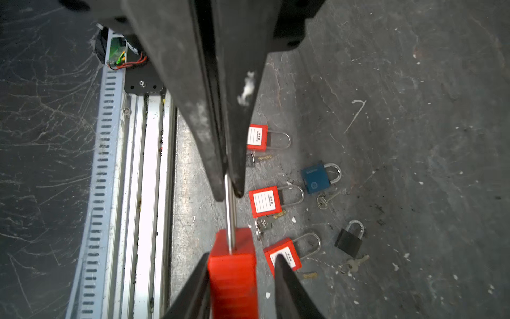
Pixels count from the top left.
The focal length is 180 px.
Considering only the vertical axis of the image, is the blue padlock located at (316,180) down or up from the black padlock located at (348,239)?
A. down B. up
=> B.
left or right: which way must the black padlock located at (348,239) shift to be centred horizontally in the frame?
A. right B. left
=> B.
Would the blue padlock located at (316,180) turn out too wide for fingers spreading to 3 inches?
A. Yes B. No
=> B.
